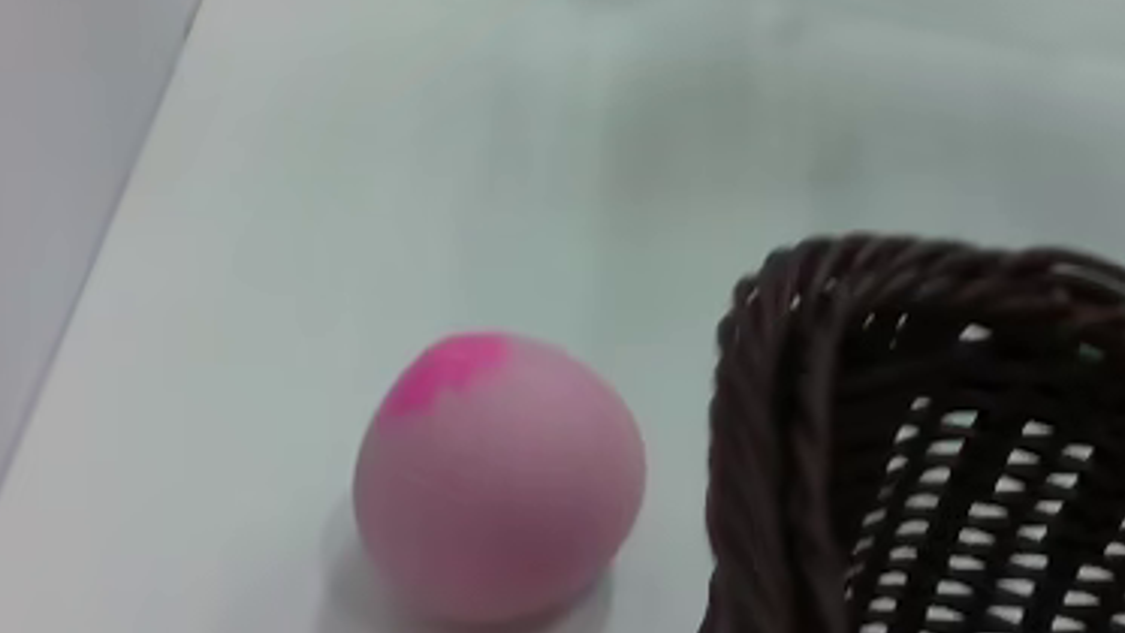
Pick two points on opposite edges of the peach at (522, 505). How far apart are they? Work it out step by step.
Physical span ≈ 6.2 cm
Edges: (376, 414), (612, 561)
Span in pixels = √((612 - 376)² + (561 - 414)²) = 278 px
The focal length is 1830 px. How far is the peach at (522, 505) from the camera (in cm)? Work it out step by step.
Depth = focal length · physical span / span in pixels = 1830 · 6.2 / 278 = 40.8 cm
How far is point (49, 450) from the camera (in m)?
0.48
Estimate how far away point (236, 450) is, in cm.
47.6
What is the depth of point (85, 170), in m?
0.53
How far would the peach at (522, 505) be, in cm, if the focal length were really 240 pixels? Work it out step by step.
Depth = focal length · physical span / span in pixels = 240 · 6.2 / 278 = 5.4 cm
